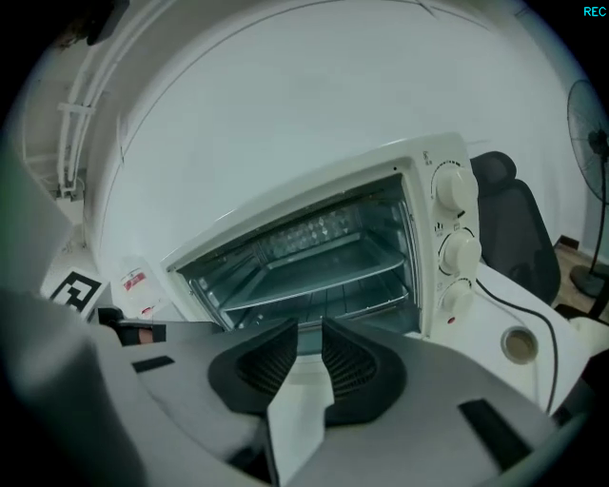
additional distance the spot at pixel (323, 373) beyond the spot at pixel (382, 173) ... 6.4 cm
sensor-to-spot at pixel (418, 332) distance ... 15.5 cm
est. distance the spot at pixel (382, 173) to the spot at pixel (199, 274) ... 29.6 cm
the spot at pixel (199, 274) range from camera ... 21.7 cm
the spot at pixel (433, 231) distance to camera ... 10.6 cm
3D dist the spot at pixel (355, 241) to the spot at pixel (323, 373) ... 28.2 cm
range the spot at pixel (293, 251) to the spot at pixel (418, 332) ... 33.9 cm
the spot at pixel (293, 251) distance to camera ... 40.8 cm
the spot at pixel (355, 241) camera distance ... 34.5 cm
